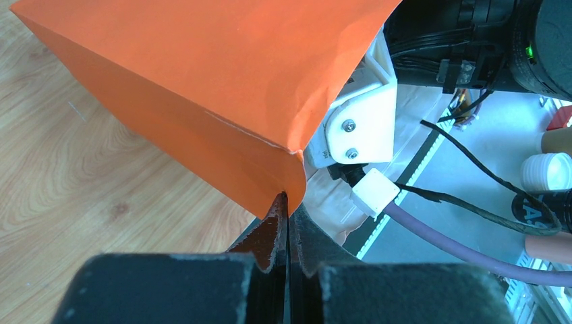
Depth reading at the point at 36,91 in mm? Depth: 270 millimeters.
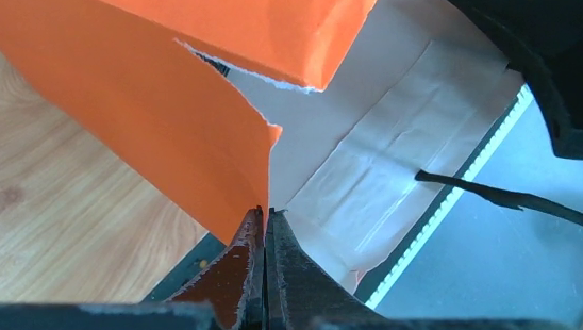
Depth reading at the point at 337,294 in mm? Depth: 82 millimeters.
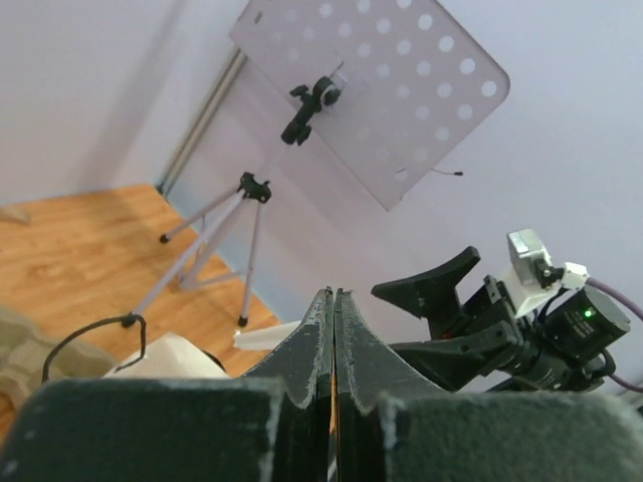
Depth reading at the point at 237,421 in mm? Depth: 32 millimeters.
